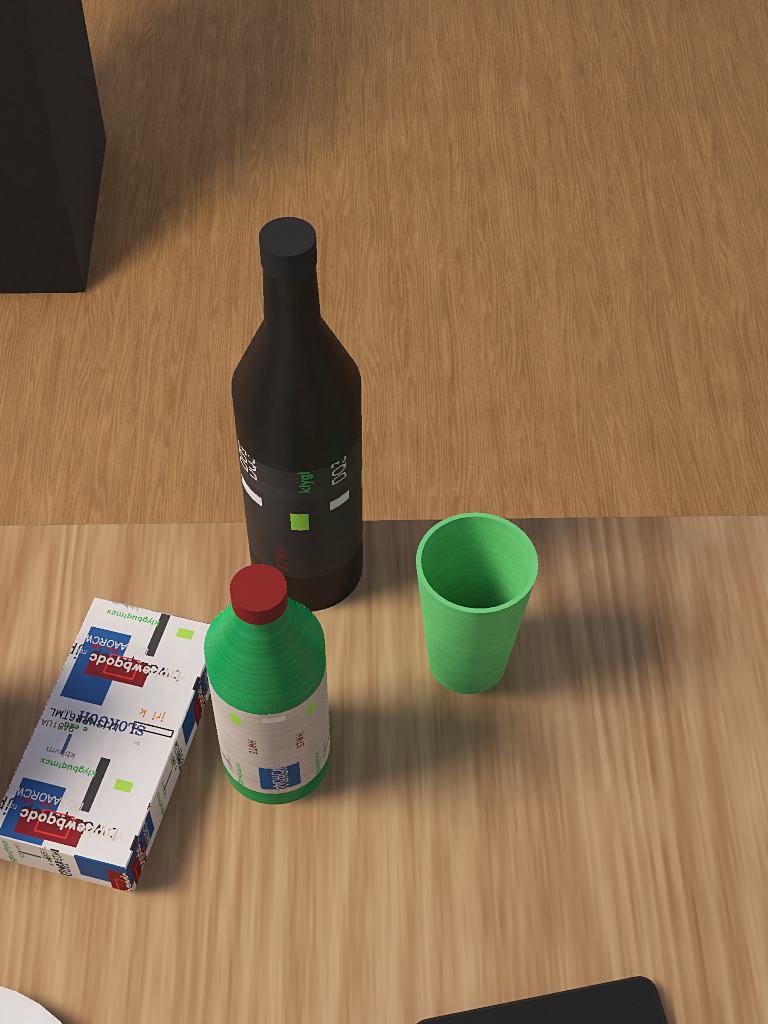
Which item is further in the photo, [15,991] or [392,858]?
[392,858]

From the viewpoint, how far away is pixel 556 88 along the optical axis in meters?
2.379

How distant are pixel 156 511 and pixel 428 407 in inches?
15.17

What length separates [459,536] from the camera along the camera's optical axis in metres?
0.917

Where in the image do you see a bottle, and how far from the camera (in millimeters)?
[300,430], 848 millimeters

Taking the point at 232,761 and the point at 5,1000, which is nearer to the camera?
the point at 5,1000

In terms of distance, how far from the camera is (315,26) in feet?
8.110

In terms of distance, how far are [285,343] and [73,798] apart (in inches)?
11.63

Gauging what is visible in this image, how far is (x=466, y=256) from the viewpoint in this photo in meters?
2.148

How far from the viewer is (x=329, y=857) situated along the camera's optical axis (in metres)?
0.893

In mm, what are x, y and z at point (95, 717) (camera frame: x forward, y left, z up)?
(908, 175, -125)

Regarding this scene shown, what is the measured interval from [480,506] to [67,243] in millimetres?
670

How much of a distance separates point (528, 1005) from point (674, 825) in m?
0.148

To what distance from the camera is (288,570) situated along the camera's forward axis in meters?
0.960

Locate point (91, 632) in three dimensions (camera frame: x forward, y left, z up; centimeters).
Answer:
(94.4, 18.5, -7.6)

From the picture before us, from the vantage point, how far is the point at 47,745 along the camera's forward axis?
896mm

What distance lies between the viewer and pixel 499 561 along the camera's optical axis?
0.928 meters
